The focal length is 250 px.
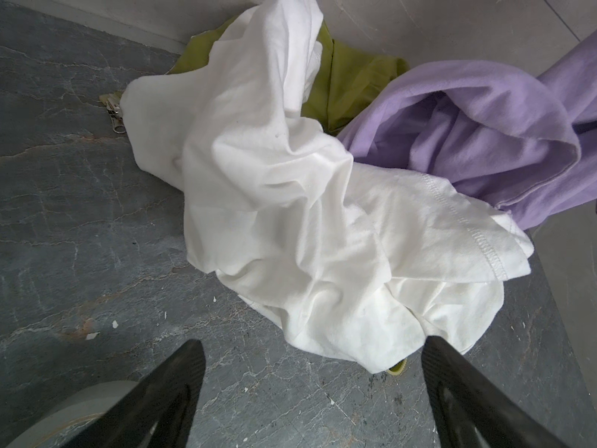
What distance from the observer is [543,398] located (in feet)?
1.404

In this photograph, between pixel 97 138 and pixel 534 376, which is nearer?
pixel 97 138

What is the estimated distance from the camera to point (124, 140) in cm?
24.5

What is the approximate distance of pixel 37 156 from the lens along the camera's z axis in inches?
8.47

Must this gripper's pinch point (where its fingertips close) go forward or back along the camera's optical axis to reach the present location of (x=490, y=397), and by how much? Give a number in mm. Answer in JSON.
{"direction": "back", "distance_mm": 38}

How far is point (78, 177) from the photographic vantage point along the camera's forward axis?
0.731 ft

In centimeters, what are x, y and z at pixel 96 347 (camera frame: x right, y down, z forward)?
(-14.9, 8.5, 20.0)

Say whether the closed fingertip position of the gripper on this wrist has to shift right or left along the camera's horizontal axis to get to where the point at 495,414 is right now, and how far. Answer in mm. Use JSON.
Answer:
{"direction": "right", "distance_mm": 38}

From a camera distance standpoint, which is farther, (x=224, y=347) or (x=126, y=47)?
(x=126, y=47)

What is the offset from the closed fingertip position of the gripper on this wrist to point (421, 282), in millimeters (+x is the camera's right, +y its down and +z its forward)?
(86, -8, 84)

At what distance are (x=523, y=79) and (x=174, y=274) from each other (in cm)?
30.6

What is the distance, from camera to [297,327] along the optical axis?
0.182 m

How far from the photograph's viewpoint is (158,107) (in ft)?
0.747

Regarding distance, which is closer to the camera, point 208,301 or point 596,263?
point 208,301

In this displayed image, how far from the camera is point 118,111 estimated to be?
0.807 ft

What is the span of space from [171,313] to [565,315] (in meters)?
0.837

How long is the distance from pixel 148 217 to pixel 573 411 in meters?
0.786

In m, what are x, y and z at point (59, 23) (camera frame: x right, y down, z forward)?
(-0.225, -0.178, 0.248)

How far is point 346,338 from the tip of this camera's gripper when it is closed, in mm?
86

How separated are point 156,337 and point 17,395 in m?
0.078

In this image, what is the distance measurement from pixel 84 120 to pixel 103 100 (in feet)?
0.081

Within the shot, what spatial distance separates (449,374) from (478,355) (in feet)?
1.385

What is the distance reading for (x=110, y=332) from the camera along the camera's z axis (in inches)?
8.11

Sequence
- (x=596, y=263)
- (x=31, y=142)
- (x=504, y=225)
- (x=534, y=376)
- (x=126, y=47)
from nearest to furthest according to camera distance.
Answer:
(x=504, y=225) → (x=31, y=142) → (x=126, y=47) → (x=534, y=376) → (x=596, y=263)

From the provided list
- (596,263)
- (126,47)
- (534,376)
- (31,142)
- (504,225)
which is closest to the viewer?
(504,225)

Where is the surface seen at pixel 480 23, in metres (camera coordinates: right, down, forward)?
(0.279, -0.287, 0.355)

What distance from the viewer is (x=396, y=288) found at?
18.5 cm
